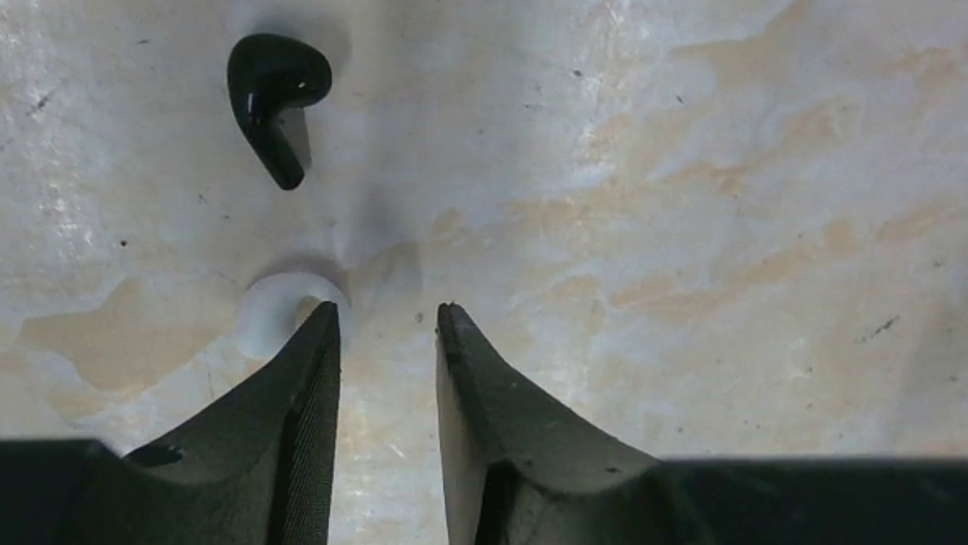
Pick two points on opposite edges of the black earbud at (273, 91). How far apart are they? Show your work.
Actual size ≈ 2.2 cm
Endpoints: (255, 153), (290, 39)
Apparent size = √((290 - 255)² + (153 - 39)²) = 119 px
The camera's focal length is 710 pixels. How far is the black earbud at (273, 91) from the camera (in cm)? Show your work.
Distance from the camera = focal length · actual size / apparent size = 710 · 2.2 / 119 = 13.1 cm
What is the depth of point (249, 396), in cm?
9.5
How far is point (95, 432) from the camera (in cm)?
17.4
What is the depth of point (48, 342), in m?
0.16
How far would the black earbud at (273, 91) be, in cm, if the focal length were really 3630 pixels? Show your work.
Distance from the camera = focal length · actual size / apparent size = 3630 · 2.2 / 119 = 67.1 cm
